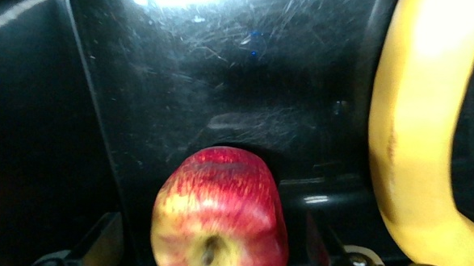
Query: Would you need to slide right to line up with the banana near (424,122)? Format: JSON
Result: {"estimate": true}
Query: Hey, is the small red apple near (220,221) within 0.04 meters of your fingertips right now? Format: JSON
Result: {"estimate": true}
